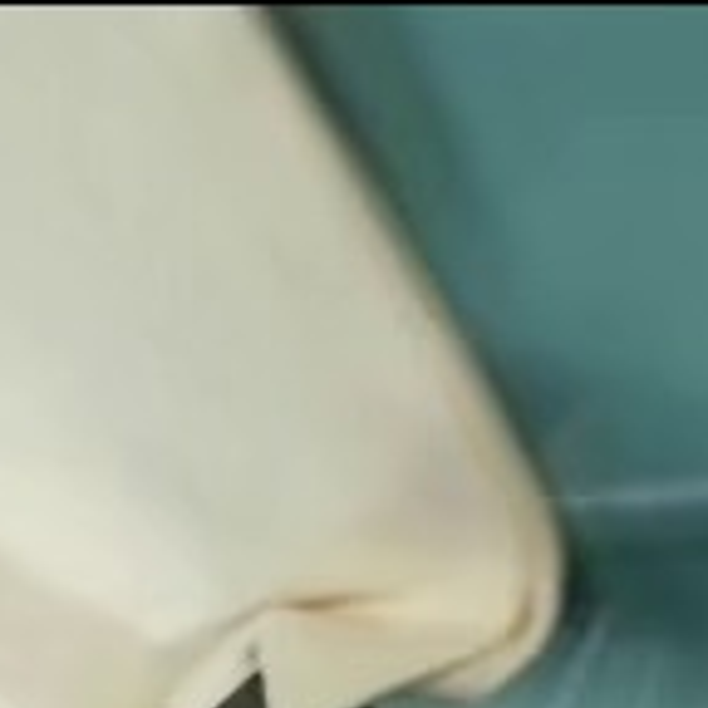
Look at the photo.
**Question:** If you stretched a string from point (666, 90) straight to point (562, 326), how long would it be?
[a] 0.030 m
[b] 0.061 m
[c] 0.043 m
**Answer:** [a] 0.030 m

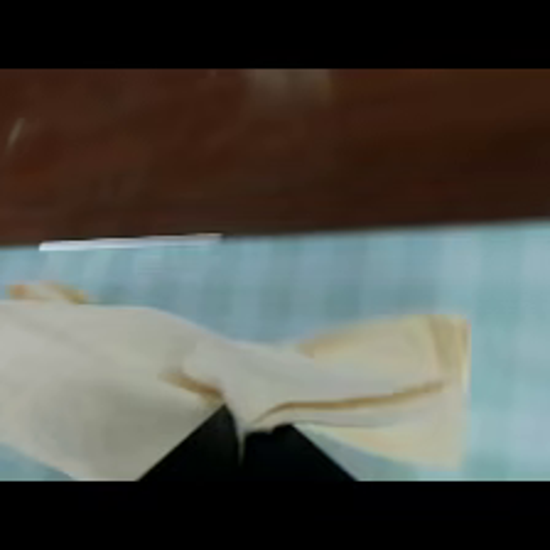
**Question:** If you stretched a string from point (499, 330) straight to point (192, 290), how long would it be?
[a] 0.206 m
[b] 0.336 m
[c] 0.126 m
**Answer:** [b] 0.336 m

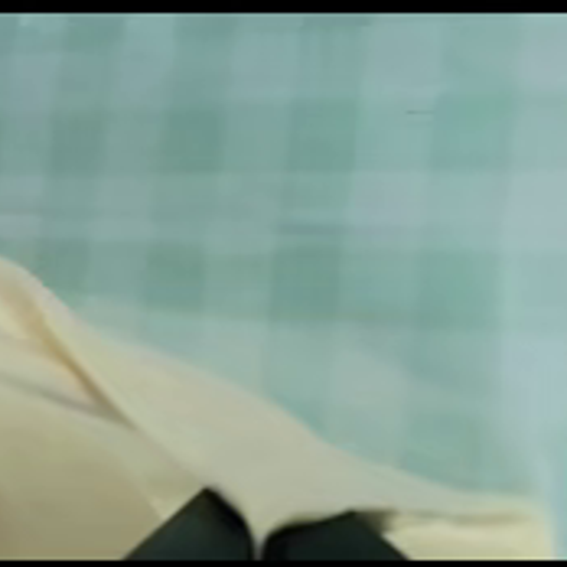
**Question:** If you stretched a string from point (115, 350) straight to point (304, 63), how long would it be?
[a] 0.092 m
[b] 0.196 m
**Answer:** [b] 0.196 m

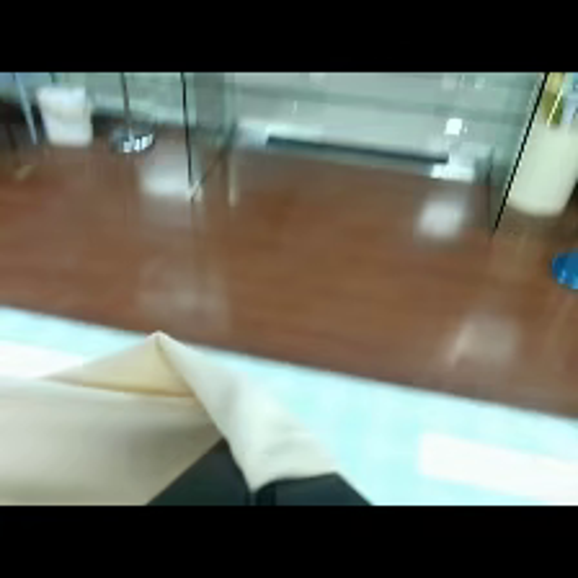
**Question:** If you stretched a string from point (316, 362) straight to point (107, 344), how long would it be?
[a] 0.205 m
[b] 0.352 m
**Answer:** [b] 0.352 m

